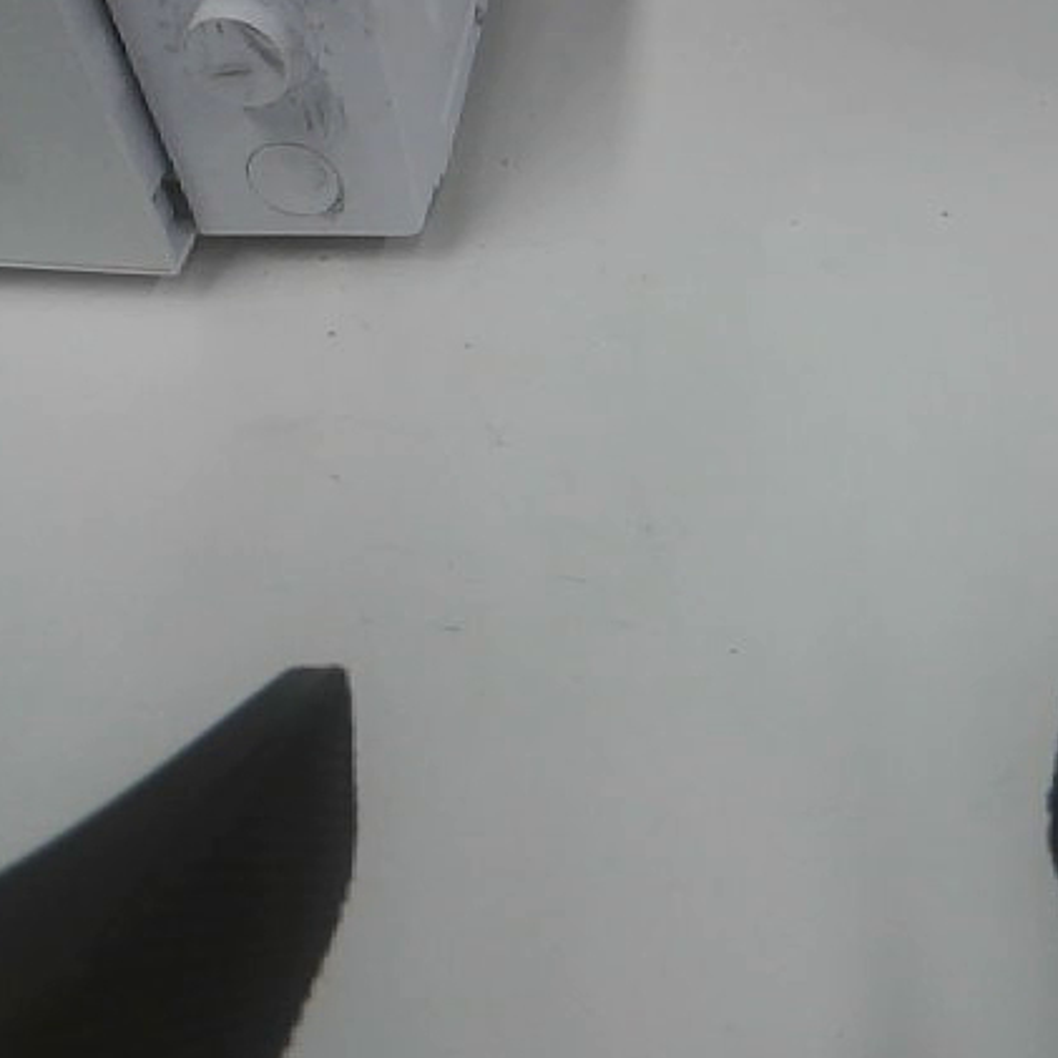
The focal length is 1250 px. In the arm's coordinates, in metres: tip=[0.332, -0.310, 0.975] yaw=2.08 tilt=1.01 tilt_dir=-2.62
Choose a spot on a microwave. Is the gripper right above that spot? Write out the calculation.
Microwave: at (332, 23)
Spot straight below the gripper: below the image
Error right in the image ≈ -0.128 m
Error up in the image ≈ 0.338 m
Image right, in the arm's axes = (cos(yaw), sin(yaw)) = (cos(2.08), sin(2.08)) = (-0.487, 0.873)
Image up, in the arm's axes = (-sin(yaw), cos(yaw)) = (-0.873, -0.487)
Move = error right × image right + error up × image up = -0.128 × (-0.487, 0.873) + 0.338 × (-0.873, -0.487) = (-0.233, -0.276) m
Goal = tip + move = (0.332, -0.310) + (-0.233, -0.276) = (0.099, -0.586) m
Distance to move = √((-0.233)² + (-0.276)²) = 0.361 m
Lined up (within 0.02 m)? 0.361 ≥ 0.02, so no
